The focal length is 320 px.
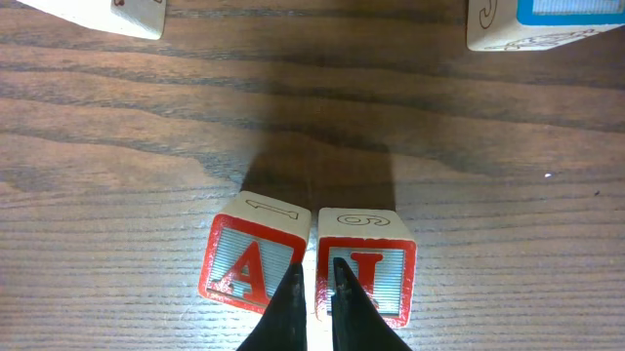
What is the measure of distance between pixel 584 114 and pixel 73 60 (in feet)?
0.62

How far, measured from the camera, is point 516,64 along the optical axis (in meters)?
0.11

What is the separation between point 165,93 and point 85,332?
0.11m

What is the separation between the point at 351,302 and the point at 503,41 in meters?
0.09

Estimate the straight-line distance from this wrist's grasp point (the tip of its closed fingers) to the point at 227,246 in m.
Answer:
0.03

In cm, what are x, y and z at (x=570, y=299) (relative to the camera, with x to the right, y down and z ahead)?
(10.4, 5.0, 12.5)

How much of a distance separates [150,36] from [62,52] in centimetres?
3.7

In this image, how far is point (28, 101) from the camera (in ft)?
0.40

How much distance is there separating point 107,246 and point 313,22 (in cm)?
12.1

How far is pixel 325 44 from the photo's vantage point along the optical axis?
114 millimetres

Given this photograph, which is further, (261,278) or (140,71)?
(140,71)

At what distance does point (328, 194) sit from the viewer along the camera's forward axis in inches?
4.83

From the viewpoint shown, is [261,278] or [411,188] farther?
[411,188]

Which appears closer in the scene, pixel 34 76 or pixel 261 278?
pixel 261 278

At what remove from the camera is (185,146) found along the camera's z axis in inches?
4.80

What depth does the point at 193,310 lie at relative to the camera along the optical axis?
0.438ft

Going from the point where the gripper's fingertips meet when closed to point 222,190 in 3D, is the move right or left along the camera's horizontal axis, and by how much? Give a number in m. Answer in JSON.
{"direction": "left", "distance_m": 0.034}

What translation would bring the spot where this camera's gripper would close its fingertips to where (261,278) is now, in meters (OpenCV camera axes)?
(-0.015, -0.003, 0.003)

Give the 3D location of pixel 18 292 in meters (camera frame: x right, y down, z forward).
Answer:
(-0.126, 0.052, 0.136)

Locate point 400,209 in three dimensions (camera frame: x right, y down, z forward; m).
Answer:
(0.035, 0.014, 0.122)

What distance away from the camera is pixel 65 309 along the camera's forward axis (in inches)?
5.36

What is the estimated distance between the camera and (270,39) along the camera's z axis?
11.4 cm

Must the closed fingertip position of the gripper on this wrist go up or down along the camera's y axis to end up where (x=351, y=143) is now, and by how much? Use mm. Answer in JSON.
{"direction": "up", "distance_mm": 46}

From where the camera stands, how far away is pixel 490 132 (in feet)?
0.38

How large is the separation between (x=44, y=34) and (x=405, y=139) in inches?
5.53
